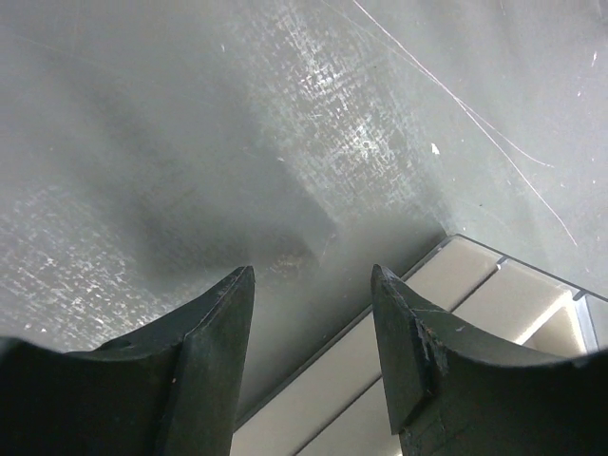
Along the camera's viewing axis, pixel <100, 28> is 4.4 inches out.
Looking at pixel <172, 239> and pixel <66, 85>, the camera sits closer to pixel <66, 85>.
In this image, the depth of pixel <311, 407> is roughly 6.0 inches.
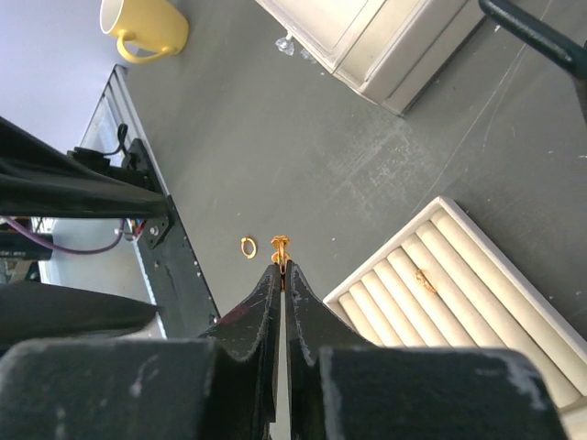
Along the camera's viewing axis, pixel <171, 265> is 20.6 inches out.
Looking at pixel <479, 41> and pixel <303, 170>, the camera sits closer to pixel <479, 41>.
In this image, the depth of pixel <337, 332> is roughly 3.2 inches.
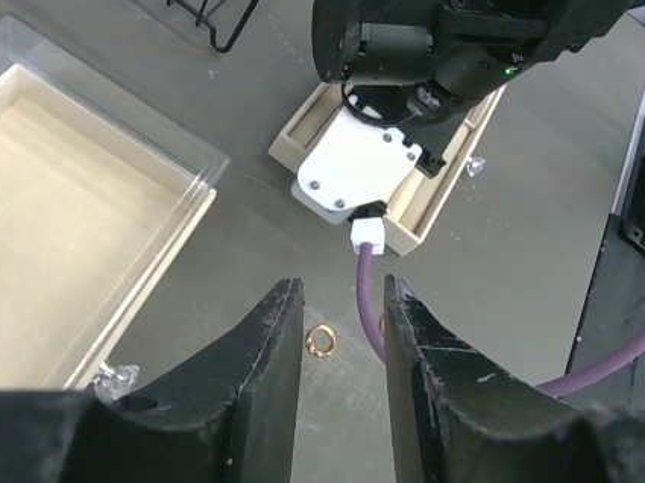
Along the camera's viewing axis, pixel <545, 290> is 20.2 inches out.
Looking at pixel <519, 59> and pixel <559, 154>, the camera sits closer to pixel <519, 59>.
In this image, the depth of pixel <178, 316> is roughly 15.1 inches.
